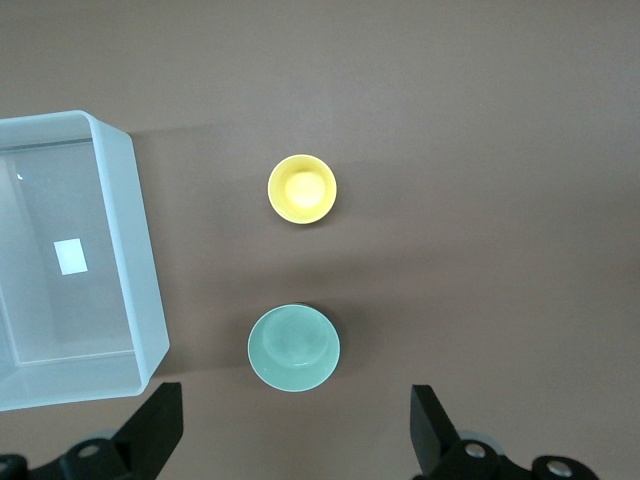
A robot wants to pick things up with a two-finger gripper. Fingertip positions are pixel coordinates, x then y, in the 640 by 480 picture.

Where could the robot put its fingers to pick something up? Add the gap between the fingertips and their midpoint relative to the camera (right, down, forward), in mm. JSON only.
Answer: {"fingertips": [[321, 349], [345, 352]], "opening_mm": 34, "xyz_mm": [14, 147, 533]}

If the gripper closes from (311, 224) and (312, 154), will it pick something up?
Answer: Yes

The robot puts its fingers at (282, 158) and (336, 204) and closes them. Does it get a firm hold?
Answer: Yes

